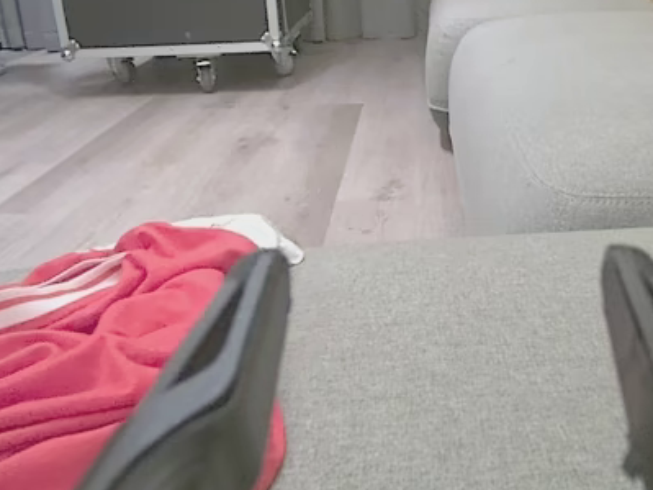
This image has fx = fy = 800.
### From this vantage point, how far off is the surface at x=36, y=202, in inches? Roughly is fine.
72 inches from the camera.

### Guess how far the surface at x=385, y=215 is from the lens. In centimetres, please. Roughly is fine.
Approximately 159 centimetres.

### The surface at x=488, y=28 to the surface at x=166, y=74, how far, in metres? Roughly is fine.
~1.84 metres

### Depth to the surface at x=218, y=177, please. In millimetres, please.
I'd say 1887 millimetres.

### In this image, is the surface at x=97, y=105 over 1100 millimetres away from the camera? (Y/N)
Y

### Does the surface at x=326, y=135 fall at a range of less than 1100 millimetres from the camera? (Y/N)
N

